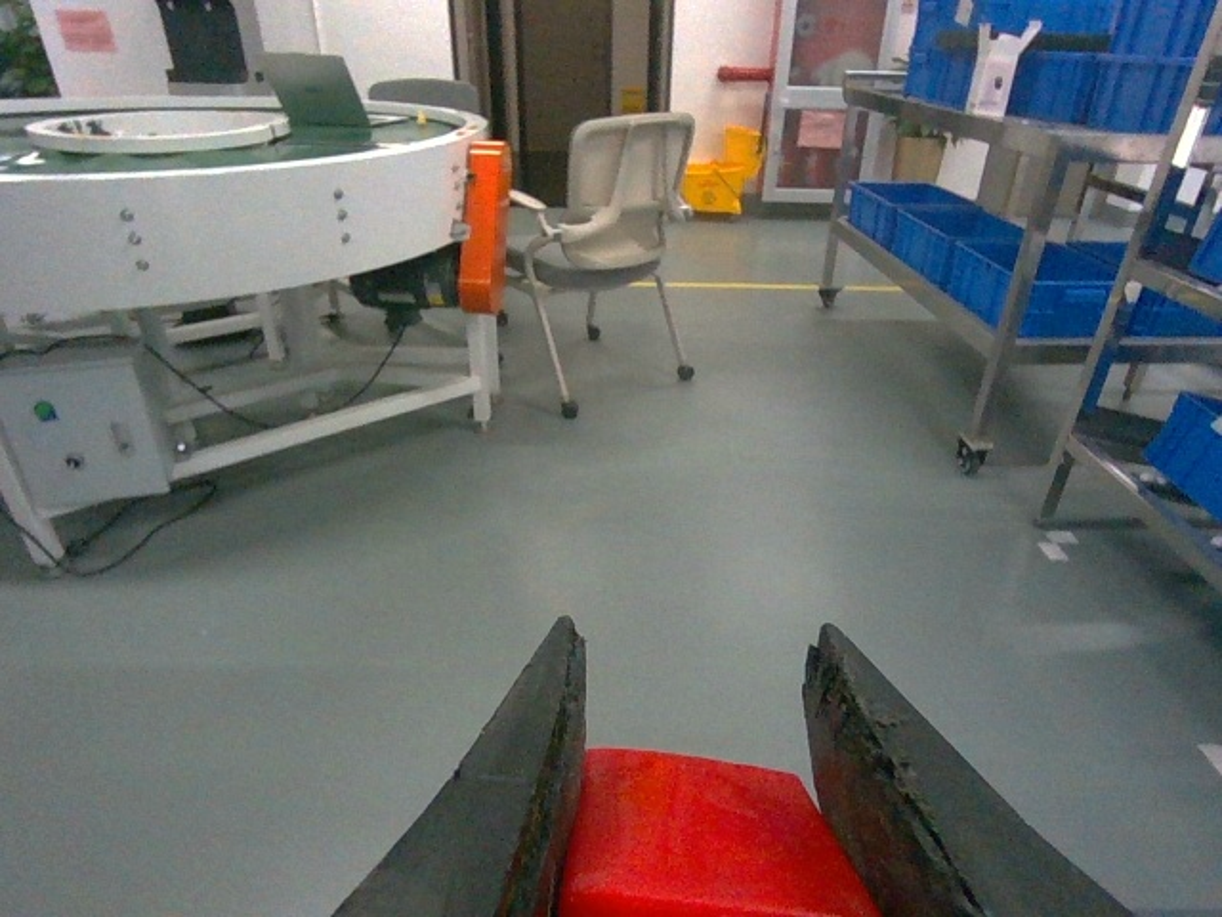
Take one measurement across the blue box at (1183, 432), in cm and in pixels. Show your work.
Physical size ≈ 21.4 cm
Opposite edges: (1183, 392), (1183, 491)
Apparent size = 491 - 392 = 99 px
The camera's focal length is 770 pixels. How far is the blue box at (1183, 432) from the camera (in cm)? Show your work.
Distance from the camera = focal length × physical size / apparent size = 770 × 21.4 / 99 = 166.4 cm
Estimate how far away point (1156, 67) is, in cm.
182.4
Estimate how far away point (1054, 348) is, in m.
2.008
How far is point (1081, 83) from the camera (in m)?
2.063
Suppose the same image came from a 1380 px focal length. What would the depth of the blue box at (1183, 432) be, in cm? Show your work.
Distance from the camera = focal length × physical size / apparent size = 1380 × 21.4 / 99 = 298.3 cm
